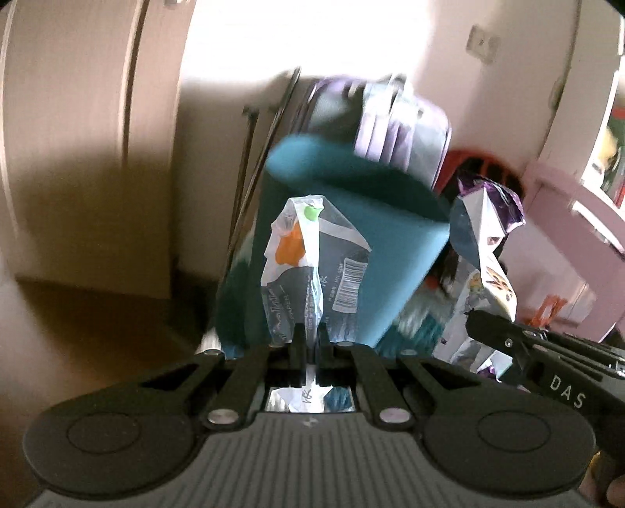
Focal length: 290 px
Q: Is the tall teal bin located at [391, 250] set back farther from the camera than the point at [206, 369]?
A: Yep
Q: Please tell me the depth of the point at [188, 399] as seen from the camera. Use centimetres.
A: 6 centimetres
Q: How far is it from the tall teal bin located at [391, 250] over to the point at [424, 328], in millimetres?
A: 382 millimetres
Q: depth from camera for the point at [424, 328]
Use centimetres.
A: 59 centimetres
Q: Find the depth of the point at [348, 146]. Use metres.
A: 0.49 metres
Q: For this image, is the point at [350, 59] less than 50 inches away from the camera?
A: Yep
